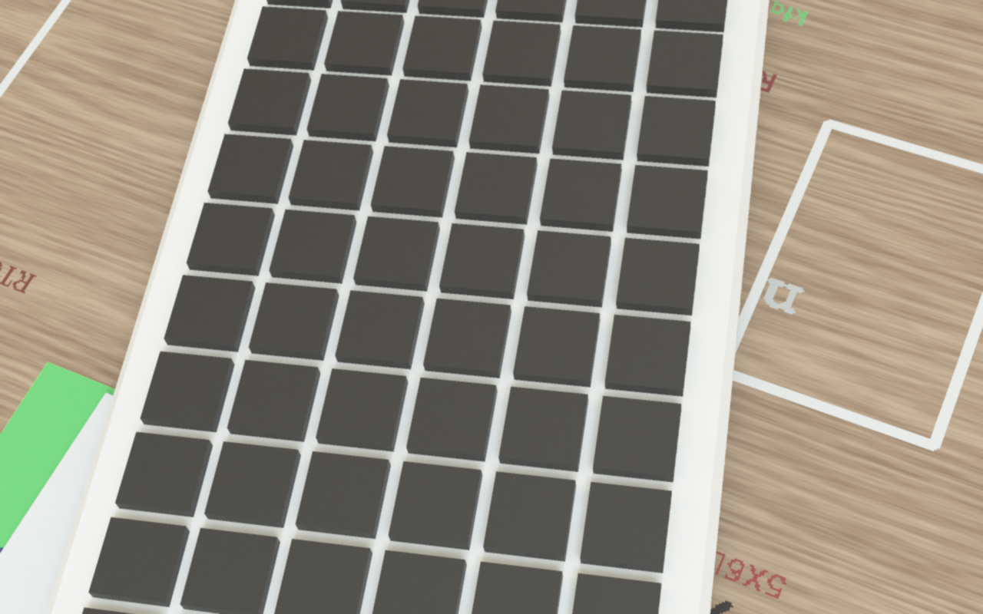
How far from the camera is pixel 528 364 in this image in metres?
0.318

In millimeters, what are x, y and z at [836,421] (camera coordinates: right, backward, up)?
(73, -326, -24)

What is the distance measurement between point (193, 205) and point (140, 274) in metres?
0.024

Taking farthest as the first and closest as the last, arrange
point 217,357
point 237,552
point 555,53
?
point 555,53
point 217,357
point 237,552

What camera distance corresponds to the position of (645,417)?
1.016 feet

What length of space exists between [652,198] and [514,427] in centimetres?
6.1

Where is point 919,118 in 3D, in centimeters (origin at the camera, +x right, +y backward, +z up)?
(10.1, -36.2, 4.4)

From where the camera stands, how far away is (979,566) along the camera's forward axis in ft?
1.009

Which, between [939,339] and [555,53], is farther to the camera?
[555,53]

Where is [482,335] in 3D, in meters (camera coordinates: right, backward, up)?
(-0.002, -0.323, -0.006)

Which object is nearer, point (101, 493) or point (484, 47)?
point (101, 493)

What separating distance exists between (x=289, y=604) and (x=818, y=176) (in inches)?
6.14

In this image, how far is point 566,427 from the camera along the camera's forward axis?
31.0 centimetres

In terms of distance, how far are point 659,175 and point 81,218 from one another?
0.140m

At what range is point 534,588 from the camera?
29.4cm

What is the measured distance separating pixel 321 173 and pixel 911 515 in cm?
14.8

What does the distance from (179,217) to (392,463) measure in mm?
81

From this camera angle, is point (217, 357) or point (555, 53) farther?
point (555, 53)

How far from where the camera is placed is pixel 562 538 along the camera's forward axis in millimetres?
299

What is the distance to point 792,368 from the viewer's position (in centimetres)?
33.3

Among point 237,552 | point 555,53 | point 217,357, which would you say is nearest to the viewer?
point 237,552

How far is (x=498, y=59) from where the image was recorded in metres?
0.358

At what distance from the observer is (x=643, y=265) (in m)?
0.327
